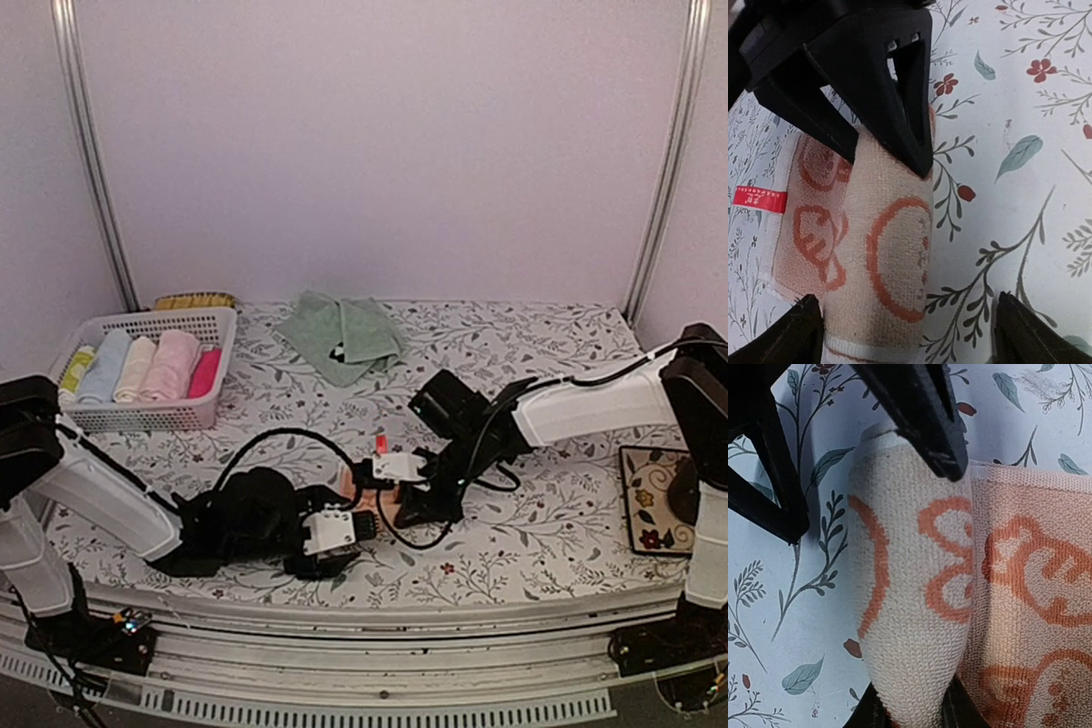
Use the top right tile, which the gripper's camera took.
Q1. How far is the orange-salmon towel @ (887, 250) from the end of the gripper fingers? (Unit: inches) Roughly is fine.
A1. approx 1 inch

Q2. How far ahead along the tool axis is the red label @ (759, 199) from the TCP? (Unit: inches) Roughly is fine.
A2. About 3 inches, forward only.

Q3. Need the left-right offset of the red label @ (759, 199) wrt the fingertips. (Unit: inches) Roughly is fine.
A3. It comes to 4 inches left.

